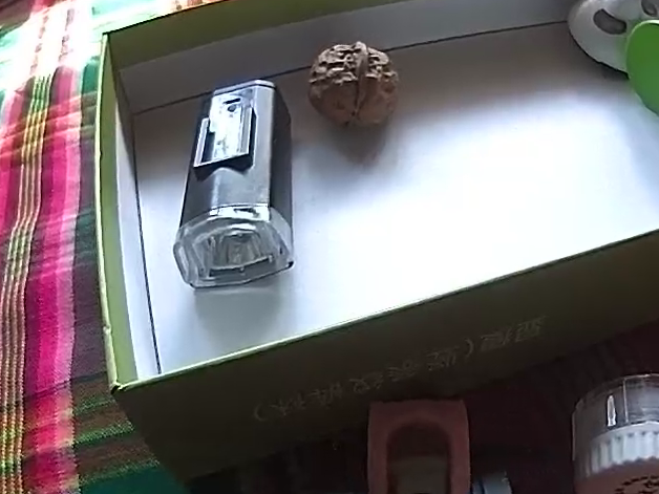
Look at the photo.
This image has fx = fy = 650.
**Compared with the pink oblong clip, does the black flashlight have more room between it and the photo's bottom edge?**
Yes

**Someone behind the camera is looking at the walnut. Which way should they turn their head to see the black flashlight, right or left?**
Left

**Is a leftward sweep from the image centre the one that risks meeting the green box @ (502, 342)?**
No

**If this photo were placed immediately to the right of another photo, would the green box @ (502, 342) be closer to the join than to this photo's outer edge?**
No

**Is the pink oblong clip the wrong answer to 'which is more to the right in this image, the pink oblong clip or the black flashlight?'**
No

